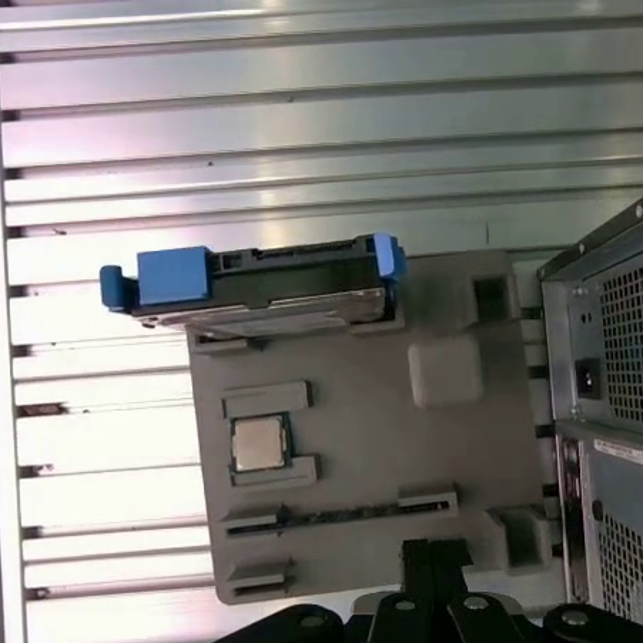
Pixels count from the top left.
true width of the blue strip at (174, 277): 0.027 m
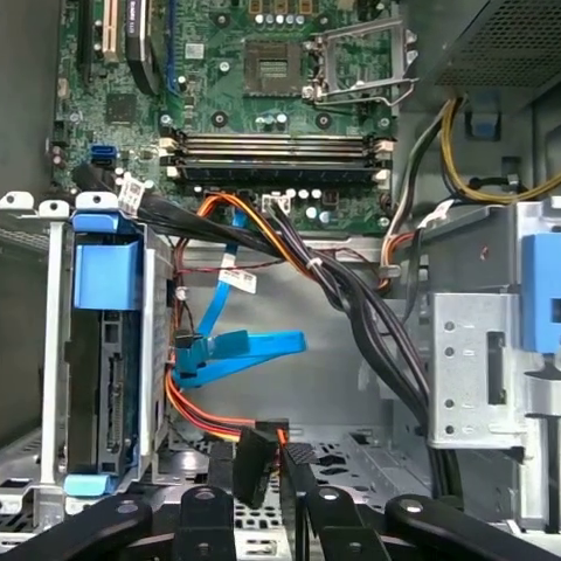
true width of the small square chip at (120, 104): 0.021 m
